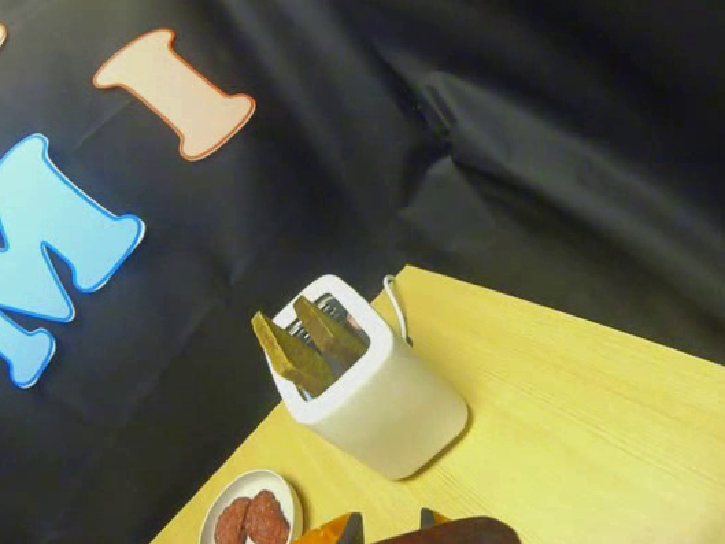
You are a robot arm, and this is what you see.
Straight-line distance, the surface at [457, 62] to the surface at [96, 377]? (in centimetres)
85.9
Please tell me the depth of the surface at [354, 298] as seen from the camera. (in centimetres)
46.1
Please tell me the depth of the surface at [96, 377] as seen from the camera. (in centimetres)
61.0
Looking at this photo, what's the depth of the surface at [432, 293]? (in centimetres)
66.3
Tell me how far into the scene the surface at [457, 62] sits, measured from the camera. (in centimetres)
69.7
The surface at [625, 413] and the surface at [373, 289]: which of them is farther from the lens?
surface at [373, 289]
